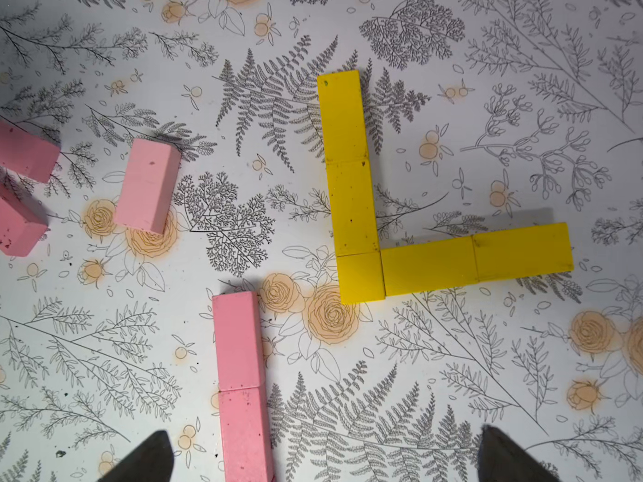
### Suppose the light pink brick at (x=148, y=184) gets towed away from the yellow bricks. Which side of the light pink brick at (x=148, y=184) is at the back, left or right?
right

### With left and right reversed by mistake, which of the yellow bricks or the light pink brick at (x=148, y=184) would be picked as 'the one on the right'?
the light pink brick

